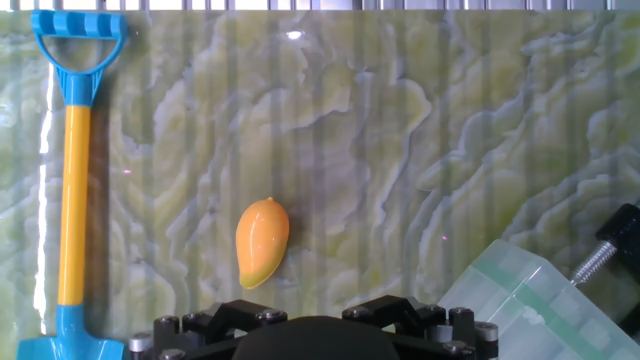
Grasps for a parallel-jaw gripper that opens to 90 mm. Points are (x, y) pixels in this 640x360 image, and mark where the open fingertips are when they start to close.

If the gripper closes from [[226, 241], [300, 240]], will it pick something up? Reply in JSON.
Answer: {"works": true}

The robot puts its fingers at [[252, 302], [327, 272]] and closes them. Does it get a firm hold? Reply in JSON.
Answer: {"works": false, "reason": "misses"}

